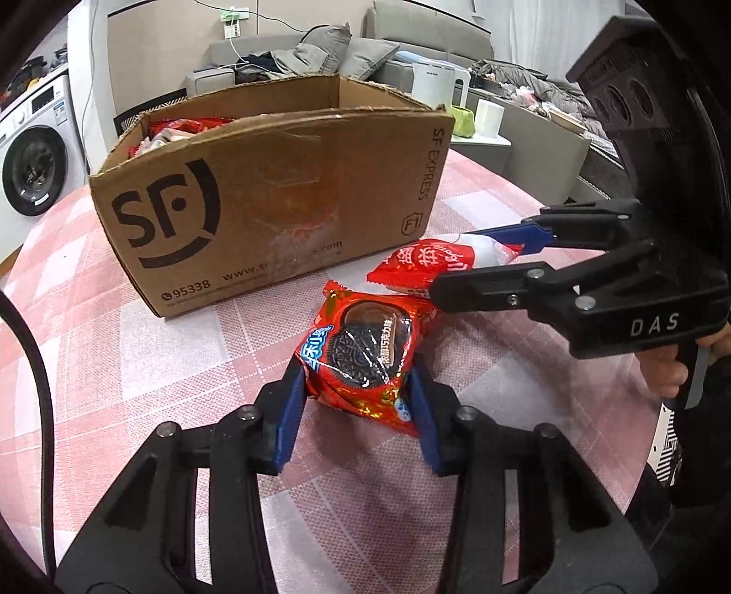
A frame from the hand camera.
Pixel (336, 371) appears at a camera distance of 4.0 inches.
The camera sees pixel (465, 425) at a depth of 2.7 inches.
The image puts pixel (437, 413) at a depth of 3.0 inches.
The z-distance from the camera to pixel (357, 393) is 3.8 inches.
